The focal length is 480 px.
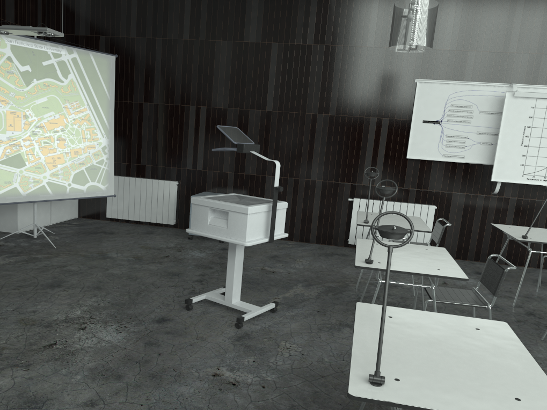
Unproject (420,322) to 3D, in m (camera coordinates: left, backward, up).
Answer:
(-0.66, -2.16, -0.53)

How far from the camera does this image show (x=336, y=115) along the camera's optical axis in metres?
6.26

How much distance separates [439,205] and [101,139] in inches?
174

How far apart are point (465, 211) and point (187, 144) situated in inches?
151

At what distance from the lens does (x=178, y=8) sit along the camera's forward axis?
650cm

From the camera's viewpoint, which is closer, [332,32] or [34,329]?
[34,329]

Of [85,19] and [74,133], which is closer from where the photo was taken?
[74,133]

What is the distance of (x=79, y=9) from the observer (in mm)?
6741

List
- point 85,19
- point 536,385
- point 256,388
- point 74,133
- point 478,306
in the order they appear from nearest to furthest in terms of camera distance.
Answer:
point 536,385
point 256,388
point 478,306
point 74,133
point 85,19

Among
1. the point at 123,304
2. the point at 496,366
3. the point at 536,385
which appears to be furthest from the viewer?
the point at 123,304

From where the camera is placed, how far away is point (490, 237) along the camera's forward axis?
6131mm

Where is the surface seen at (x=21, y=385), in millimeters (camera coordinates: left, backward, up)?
(1380, -2603, -988)

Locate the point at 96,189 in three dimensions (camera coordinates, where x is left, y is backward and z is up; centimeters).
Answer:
(224, -603, 20)

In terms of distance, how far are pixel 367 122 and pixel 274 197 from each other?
123 inches

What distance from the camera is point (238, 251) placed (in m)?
3.75

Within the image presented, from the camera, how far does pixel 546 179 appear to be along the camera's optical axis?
5.69 meters

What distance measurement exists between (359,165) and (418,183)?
79 centimetres

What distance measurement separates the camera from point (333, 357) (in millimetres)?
3210

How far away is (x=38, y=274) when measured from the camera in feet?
14.5

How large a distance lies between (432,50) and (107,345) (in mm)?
5071

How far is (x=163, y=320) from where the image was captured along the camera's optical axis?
3600 millimetres

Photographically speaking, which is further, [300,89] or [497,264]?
[300,89]

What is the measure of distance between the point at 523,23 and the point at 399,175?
2309 millimetres
